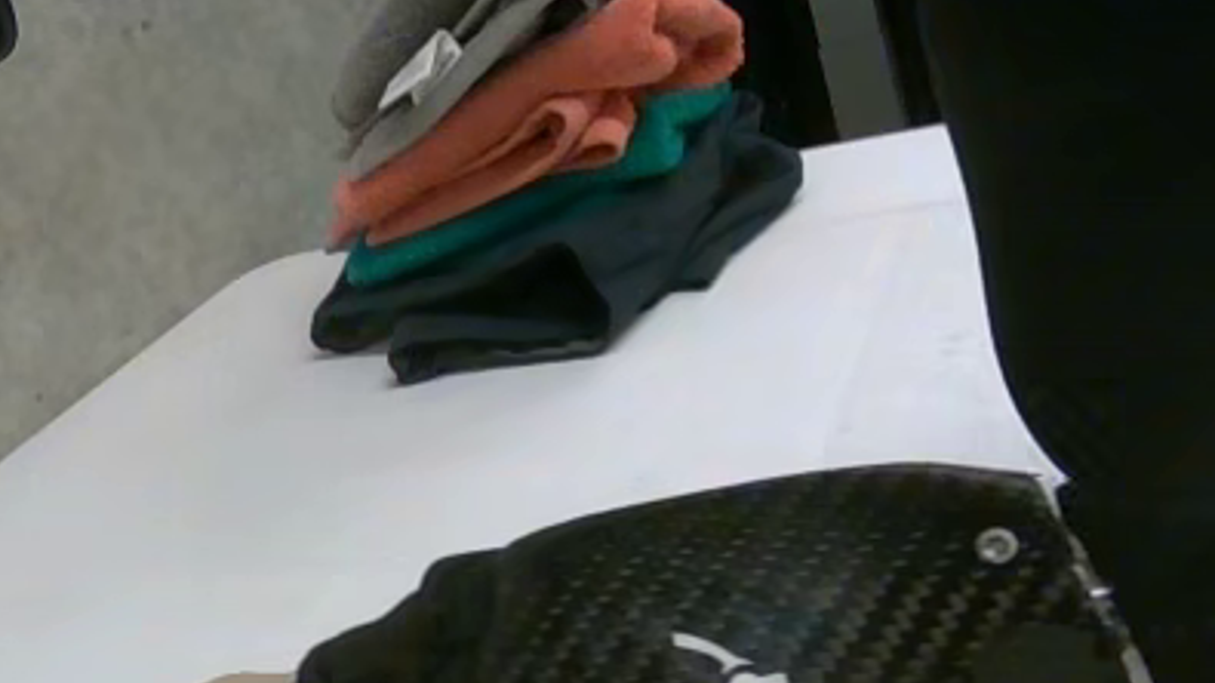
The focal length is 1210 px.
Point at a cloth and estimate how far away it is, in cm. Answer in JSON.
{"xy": [555, 112], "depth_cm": 59.5}
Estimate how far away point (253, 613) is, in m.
0.48
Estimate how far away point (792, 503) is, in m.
0.19
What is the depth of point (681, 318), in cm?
59.5
